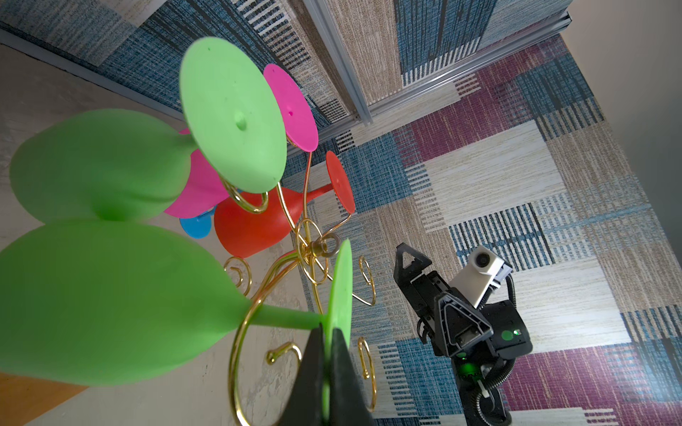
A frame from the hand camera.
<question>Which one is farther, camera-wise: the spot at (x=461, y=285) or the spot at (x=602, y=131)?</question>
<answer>The spot at (x=602, y=131) is further away.</answer>
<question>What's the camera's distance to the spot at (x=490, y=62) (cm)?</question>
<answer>70.8cm from the camera.</answer>
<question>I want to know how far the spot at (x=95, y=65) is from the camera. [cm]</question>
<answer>Somewhere near 41.7cm.</answer>
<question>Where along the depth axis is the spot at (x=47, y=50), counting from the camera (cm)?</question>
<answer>That's 37.1cm.</answer>
